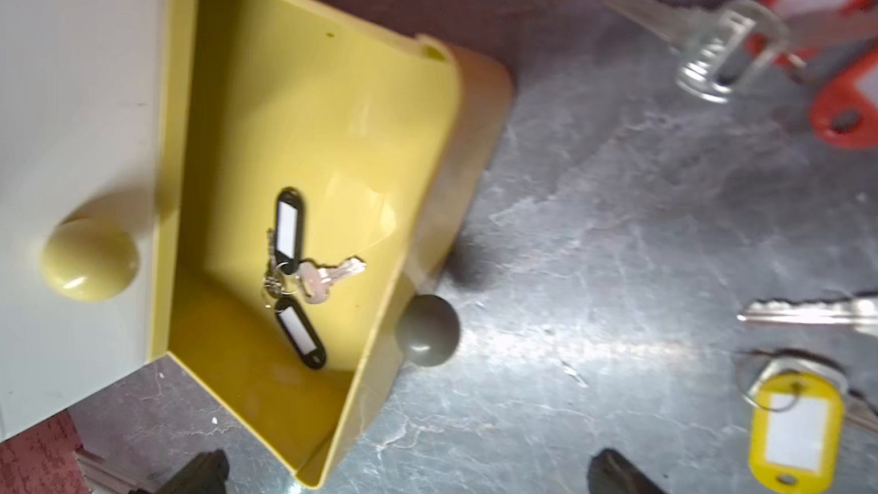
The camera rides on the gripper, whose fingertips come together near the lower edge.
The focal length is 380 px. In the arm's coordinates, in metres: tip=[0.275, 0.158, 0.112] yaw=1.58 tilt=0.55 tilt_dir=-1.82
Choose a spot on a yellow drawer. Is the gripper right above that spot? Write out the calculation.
Yellow drawer: pixel (309, 117)
Where the gripper would land: (517, 308)
Offset right in the picture: about -0.112 m
Offset up in the picture: about 0.078 m
Picture right, in the arm's axes = (cos(yaw), sin(yaw)) = (cos(1.58), sin(1.58)) = (-0.009, 1.000)
Picture up, in the arm's axes = (-sin(yaw), cos(yaw)) = (-1.000, -0.009)
Move = offset right * picture right + offset up * picture up = -0.112 * (-0.009, 1.000) + 0.078 * (-1.000, -0.009) = (-0.077, -0.113) m
Target = tip + move = (0.275, 0.158) + (-0.077, -0.113) = (0.198, 0.045) m
Distance to move = sqrt((-0.077)^2 + (-0.113)^2) = 0.137 m
Lined up (within 0.02 m)? 0.137 >= 0.02, so no
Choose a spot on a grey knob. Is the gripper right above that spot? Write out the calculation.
Grey knob: pixel (425, 330)
Where the gripper would land: (517, 308)
Offset right in the picture: about -0.024 m
Offset up in the picture: about 0.003 m
Picture right, in the arm's axes = (cos(yaw), sin(yaw)) = (cos(1.58), sin(1.58)) = (-0.009, 1.000)
Picture up, in the arm's axes = (-sin(yaw), cos(yaw)) = (-1.000, -0.009)
Move = offset right * picture right + offset up * picture up = -0.024 * (-0.009, 1.000) + 0.003 * (-1.000, -0.009) = (-0.003, -0.024) m
Target = tip + move = (0.275, 0.158) + (-0.003, -0.024) = (0.272, 0.134) m
Distance to move = sqrt((-0.003)^2 + (-0.024)^2) = 0.024 m
Lined up (within 0.02 m)? 0.024 >= 0.02, so no
